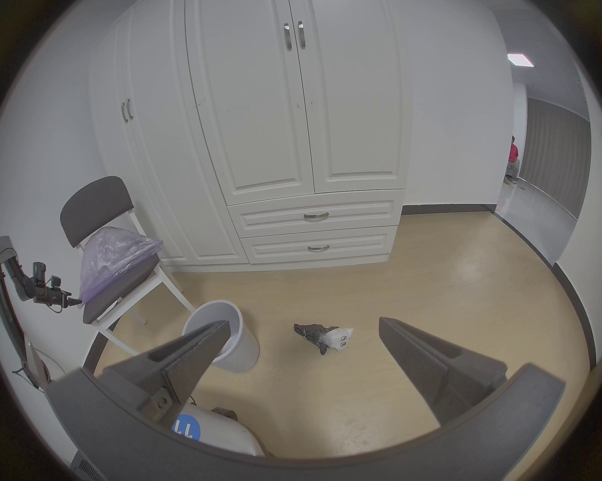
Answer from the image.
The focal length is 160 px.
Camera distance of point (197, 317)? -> Roughly 496 mm.
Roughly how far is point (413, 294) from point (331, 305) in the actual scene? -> It comes to 419 mm.
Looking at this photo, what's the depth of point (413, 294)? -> Around 688 mm.
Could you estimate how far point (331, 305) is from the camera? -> It's about 727 mm away.
